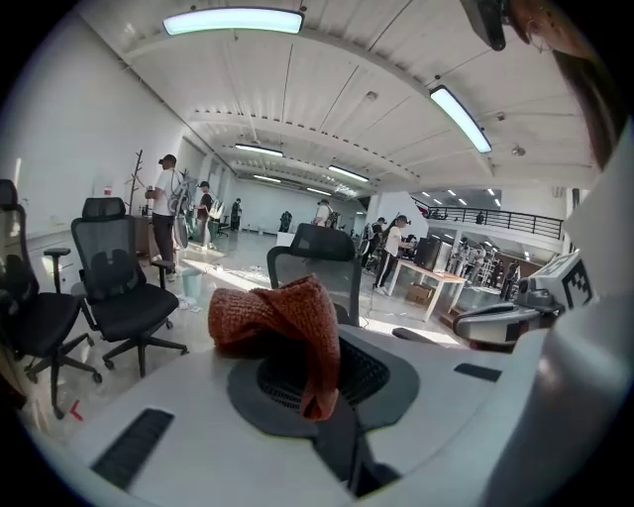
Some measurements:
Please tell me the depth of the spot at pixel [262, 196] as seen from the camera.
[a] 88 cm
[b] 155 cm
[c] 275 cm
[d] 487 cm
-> d
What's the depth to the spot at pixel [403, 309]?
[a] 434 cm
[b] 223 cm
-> b
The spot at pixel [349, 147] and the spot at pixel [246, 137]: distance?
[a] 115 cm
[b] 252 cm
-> b
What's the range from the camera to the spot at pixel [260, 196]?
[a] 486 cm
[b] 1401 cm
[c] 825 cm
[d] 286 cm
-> a
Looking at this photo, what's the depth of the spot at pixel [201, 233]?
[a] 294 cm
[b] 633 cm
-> a
